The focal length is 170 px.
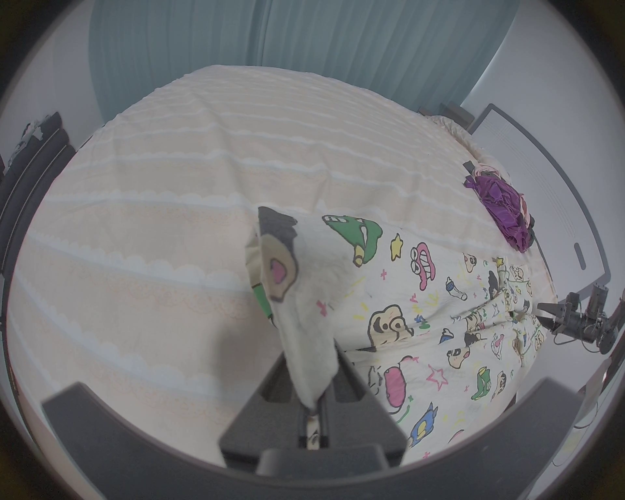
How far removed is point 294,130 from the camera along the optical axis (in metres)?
0.247

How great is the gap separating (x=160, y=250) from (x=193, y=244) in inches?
1.21

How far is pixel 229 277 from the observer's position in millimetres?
120

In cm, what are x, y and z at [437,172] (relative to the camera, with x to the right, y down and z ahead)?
(30.8, -19.0, 33.2)

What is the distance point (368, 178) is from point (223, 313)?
236 mm

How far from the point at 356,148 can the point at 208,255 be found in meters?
0.279

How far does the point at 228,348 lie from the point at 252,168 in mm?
183

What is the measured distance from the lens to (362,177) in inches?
8.73

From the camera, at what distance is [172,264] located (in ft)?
0.367

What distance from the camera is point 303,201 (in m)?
0.172

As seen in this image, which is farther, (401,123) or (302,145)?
(401,123)

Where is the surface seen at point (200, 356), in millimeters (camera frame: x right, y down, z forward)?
(-76, 72, 89)

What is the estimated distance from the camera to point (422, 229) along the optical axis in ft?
0.668

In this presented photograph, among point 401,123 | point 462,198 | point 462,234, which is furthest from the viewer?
point 401,123

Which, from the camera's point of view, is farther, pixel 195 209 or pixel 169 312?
pixel 195 209

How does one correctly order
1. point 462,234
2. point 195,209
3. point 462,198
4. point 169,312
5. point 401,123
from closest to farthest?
point 169,312 < point 195,209 < point 462,234 < point 462,198 < point 401,123

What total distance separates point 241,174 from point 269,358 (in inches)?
7.15

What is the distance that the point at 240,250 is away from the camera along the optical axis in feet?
0.433

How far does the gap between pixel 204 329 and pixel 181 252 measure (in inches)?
2.61

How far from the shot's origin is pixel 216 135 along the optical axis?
0.200 meters

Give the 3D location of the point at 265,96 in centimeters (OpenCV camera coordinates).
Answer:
(-11.6, -37.9, 31.9)

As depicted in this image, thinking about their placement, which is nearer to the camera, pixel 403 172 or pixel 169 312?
pixel 169 312

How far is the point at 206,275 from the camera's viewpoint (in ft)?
0.380
